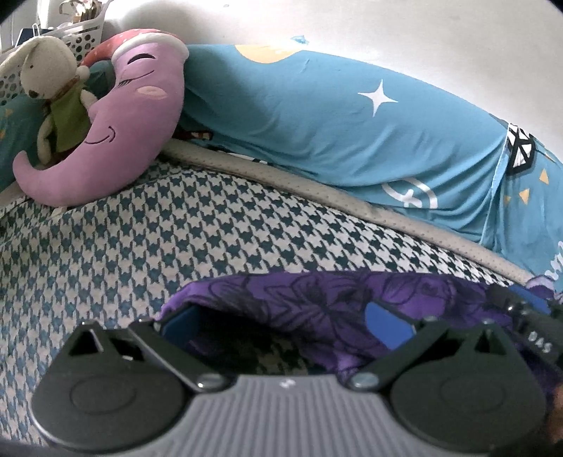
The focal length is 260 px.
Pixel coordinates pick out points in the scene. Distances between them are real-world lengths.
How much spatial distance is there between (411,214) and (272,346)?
23.8 cm

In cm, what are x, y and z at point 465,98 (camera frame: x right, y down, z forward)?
(26.6, -21.4, 28.1)

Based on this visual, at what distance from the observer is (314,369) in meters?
0.186

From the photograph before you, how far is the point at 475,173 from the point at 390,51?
217mm

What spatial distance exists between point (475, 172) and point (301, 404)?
33.0cm

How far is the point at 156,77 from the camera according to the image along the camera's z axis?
0.262 m

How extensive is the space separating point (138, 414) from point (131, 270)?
219 millimetres

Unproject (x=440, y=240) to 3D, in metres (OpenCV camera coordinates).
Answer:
(0.191, -0.002, 0.287)

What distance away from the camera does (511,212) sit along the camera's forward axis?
9.75 inches

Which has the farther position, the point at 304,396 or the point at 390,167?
the point at 390,167

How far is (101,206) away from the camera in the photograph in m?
0.250

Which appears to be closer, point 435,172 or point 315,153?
point 435,172

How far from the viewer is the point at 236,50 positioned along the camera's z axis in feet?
1.046

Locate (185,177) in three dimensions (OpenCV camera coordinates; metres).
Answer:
(-0.131, -0.083, 0.311)

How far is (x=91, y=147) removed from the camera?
0.234 m

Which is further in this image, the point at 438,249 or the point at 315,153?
the point at 315,153

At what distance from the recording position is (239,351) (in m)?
0.190

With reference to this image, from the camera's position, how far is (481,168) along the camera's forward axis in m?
0.250

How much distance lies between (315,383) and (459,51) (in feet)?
1.422

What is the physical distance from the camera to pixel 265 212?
11.68 inches

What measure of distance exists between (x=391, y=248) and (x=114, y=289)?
0.294 metres
